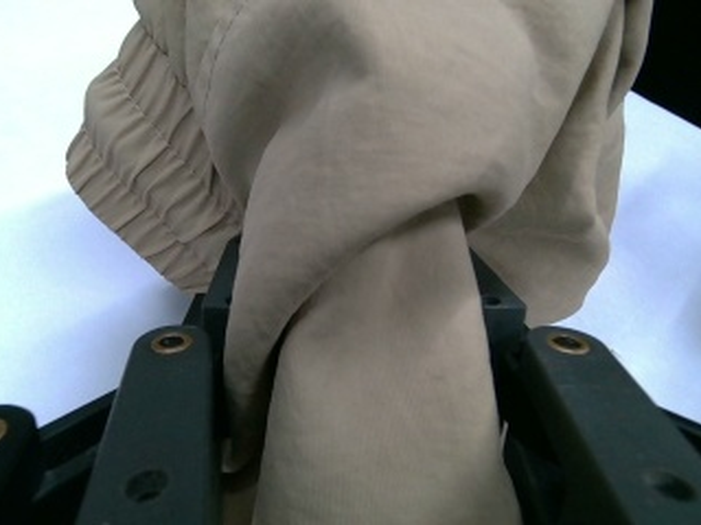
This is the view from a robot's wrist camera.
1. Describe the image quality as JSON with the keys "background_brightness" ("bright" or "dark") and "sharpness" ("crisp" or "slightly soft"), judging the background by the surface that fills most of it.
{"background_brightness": "bright", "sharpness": "slightly soft"}
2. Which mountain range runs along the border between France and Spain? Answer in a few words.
The Pyrenees
3. What's the camera depth reading for the tan cloth at pixel [395, 165]? Report lengths in meters. Return JSON.
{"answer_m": 0.066}
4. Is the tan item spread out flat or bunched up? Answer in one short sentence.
It is bunched up, with loose folds.
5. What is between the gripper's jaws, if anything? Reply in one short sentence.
A piece of tan fabric with a gathered, stitched edge is between the jaws.
